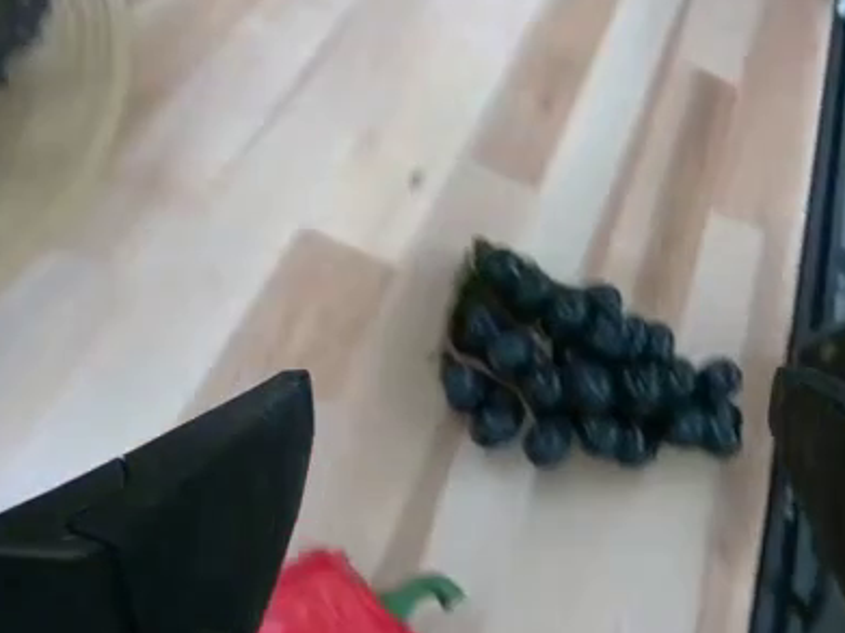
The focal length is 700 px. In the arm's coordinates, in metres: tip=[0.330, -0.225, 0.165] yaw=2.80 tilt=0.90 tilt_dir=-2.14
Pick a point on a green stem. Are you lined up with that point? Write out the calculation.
Green stem: pixel (400, 599)
Going straight down, the gripper lands at: (383, 558)
Offset right in the image ≈ 0.001 m
Offset up in the image ≈ -0.017 m
Image right, in the arm's axes = (cos(yaw), sin(yaw)) = (cos(2.80), sin(2.80)) = (-0.942, 0.335)
Image up, in the arm's axes = (-sin(yaw), cos(yaw)) = (-0.335, -0.942)
Move = offset right * image right + offset up * image up = 0.001 * (-0.942, 0.335) + (-0.017) * (-0.335, -0.942) = (0.005, 0.016) m
New position = tip + move = (0.330, -0.225) + (0.005, 0.016) = (0.335, -0.209) m
Distance to move = sqrt(0.005^2 + 0.016^2) = 0.017 m
Lined up (within 0.02 m)? 0.017 < 0.02, so yes
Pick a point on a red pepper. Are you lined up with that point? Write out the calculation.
Red pepper: pixel (329, 621)
Going straight down, the gripper lands at: (383, 558)
Offset right in the image ≈ -0.022 m
Offset up in the image ≈ -0.025 m
Image right, in the arm's axes = (cos(yaw), sin(yaw)) = (cos(2.80), sin(2.80)) = (-0.942, 0.335)
Image up, in the arm's axes = (-sin(yaw), cos(yaw)) = (-0.335, -0.942)
Move = offset right * image right + offset up * image up = -0.022 * (-0.942, 0.335) + (-0.025) * (-0.335, -0.942) = (0.029, 0.016) m
New position = tip + move = (0.330, -0.225) + (0.029, 0.016) = (0.359, -0.209) m
Distance to move = sqrt(0.029^2 + 0.016^2) = 0.033 m
Lined up (within 0.02 m)? 0.033 >= 0.02, so no
